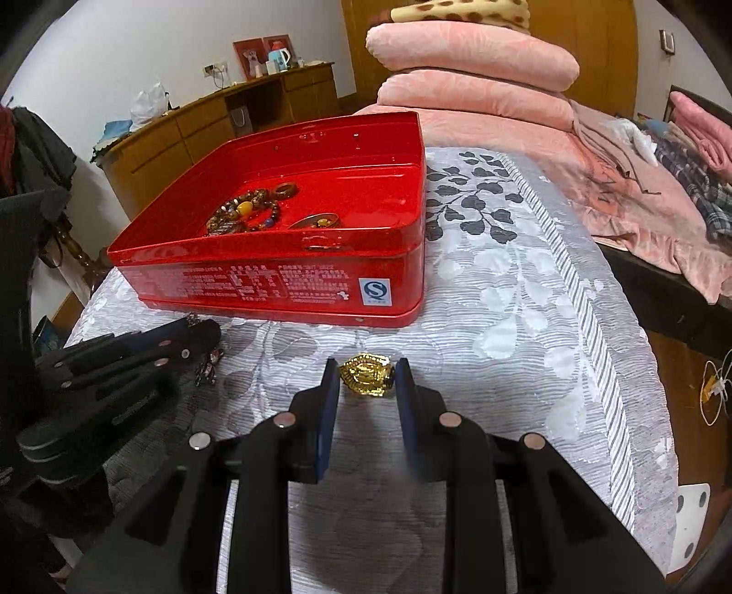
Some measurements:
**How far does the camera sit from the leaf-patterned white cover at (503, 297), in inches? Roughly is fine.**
6

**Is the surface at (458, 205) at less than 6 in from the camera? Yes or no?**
No.

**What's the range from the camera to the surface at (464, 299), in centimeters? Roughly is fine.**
16

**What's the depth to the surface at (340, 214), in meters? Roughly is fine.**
0.24

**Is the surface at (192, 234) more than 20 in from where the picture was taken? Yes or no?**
No.

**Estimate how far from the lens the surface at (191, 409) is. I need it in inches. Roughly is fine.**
5

